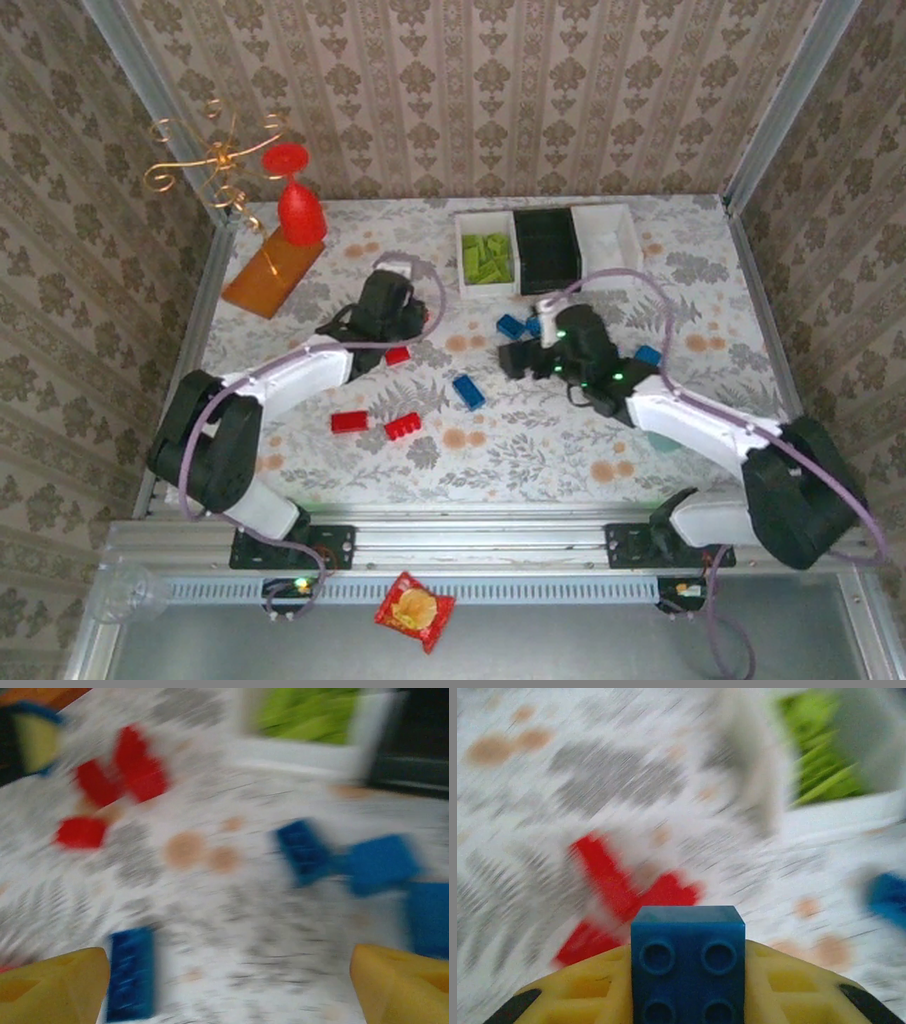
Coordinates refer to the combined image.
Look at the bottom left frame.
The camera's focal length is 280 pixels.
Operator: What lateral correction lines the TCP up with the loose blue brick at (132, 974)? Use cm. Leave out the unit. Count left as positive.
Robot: +7.1
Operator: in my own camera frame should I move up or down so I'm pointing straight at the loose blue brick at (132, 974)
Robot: down
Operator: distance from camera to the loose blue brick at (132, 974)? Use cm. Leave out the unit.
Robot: 20.3
